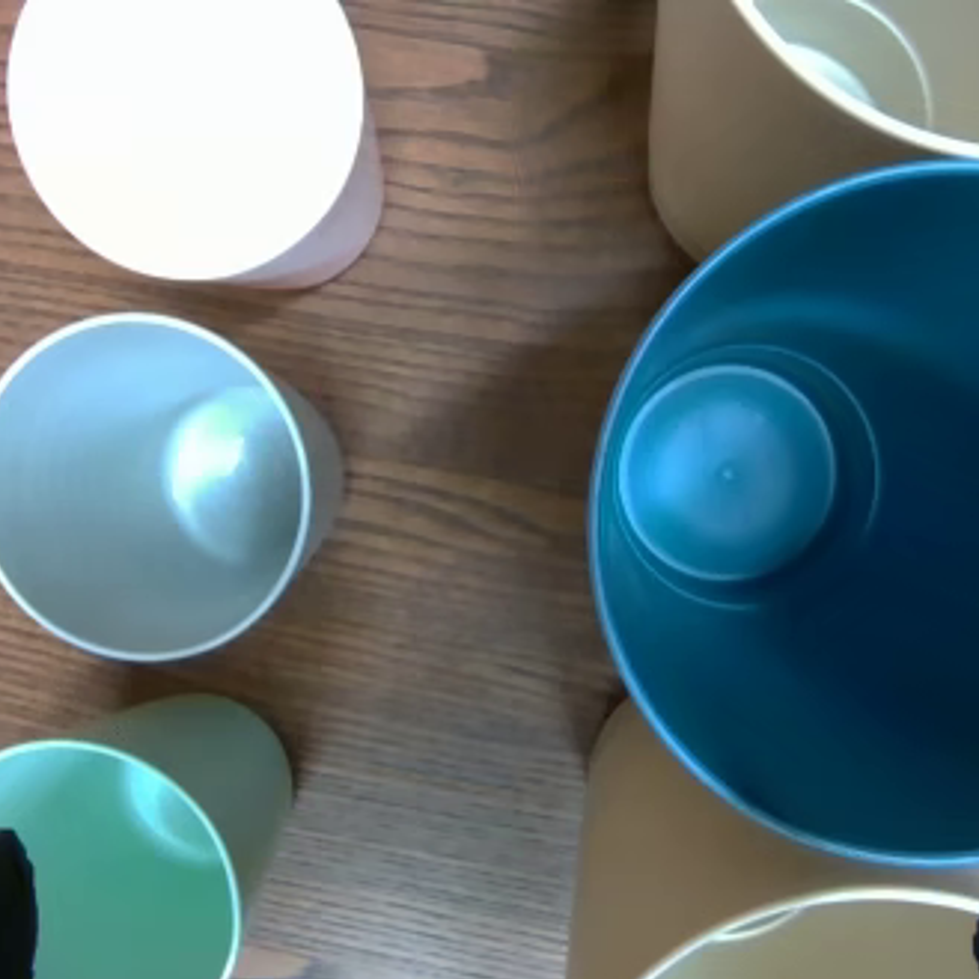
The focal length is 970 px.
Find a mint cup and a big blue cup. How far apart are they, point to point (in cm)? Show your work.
Mint cup: at (144, 804), depth ≈ 30.4 cm
Big blue cup: at (950, 486), depth ≈ 21.5 cm
Offset in the image plane ≈ 23.5 cm
Depth offset = 30.4 - 21.5 = 8.9 cm
Total distance = sqrt(offset in the image plane^2 + depth offset^2) = sqrt(23.5^2 + 8.9^2) = 25.1 cm
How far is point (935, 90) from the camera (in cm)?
27.3
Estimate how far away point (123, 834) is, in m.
0.295
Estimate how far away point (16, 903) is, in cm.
9.2
